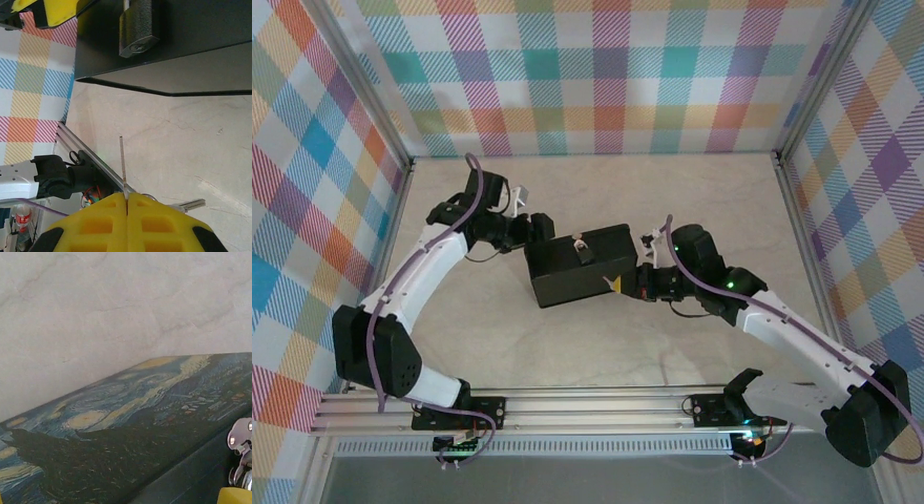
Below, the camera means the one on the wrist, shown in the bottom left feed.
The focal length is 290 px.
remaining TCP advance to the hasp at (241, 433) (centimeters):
4.5
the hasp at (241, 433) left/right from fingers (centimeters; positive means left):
-6.3
